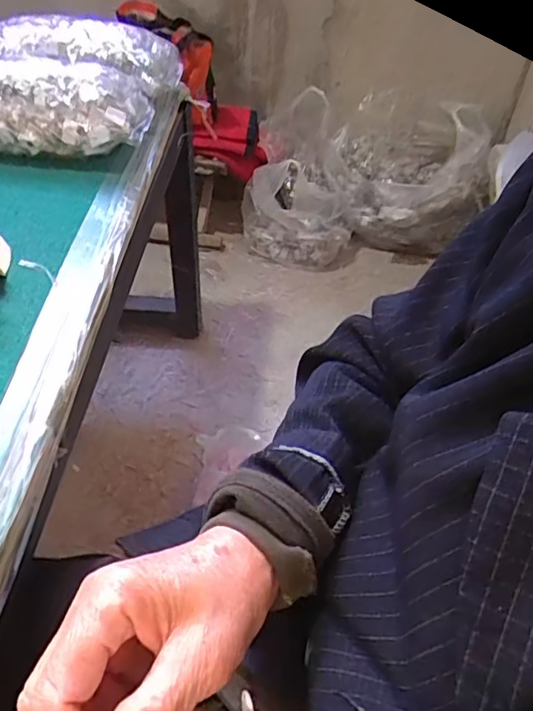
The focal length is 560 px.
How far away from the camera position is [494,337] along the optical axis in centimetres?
23.1

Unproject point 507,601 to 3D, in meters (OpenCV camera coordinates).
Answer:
(0.084, 0.086, 0.195)

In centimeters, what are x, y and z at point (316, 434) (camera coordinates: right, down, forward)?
(2.8, 4.5, 31.8)

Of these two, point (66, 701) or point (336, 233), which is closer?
point (66, 701)

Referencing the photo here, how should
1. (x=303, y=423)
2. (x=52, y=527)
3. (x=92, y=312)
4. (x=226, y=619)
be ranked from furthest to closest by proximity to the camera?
(x=52, y=527) > (x=92, y=312) > (x=303, y=423) > (x=226, y=619)

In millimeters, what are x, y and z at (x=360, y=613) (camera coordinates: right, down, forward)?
(43, 118, 256)

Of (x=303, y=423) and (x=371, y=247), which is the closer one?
(x=303, y=423)

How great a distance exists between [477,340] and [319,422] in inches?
4.58

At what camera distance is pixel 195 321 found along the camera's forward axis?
1358mm

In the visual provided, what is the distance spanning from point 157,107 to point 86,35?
0.138 metres

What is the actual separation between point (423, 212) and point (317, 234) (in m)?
0.274

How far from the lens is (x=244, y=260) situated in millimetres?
1601

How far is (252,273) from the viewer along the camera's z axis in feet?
5.070

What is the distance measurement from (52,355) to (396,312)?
315mm

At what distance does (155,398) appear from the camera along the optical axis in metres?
1.230

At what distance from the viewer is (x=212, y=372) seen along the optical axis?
127.6 cm

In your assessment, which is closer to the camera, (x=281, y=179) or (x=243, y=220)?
(x=281, y=179)

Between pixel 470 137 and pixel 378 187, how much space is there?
0.248 meters

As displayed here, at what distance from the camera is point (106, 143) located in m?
0.712

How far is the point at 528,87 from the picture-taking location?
1254mm

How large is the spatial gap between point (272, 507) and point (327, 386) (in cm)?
9.9

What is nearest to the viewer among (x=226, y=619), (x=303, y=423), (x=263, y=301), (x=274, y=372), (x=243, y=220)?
(x=226, y=619)

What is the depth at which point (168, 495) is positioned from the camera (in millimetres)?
1060
